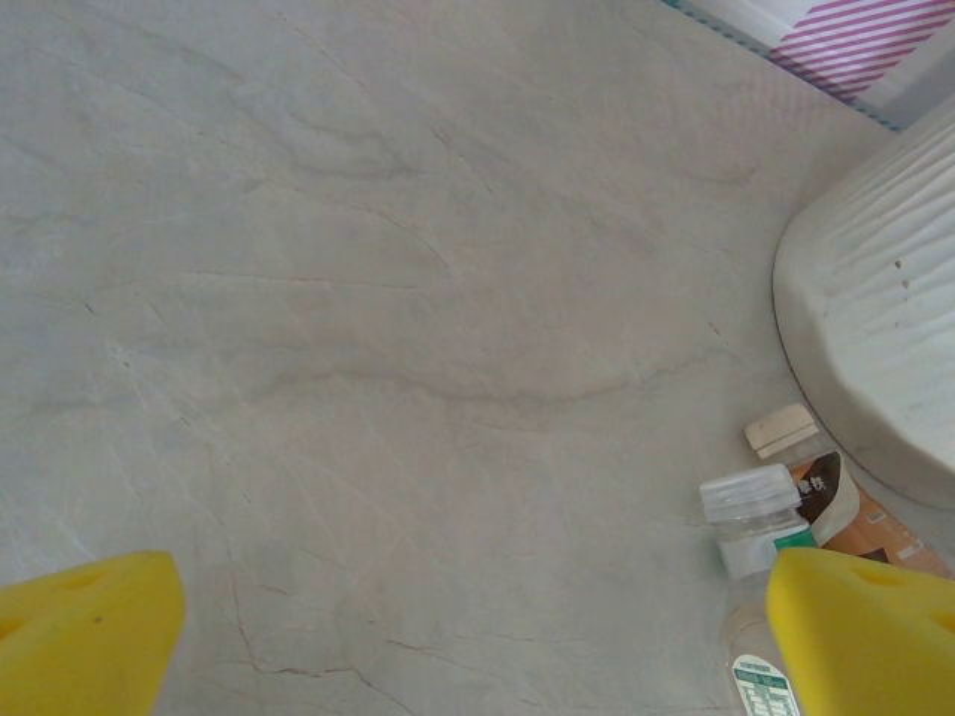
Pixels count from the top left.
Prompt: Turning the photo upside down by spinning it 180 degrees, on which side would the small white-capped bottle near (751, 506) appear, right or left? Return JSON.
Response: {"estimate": "left"}

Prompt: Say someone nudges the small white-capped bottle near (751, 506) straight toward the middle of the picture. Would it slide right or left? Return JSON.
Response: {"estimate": "left"}

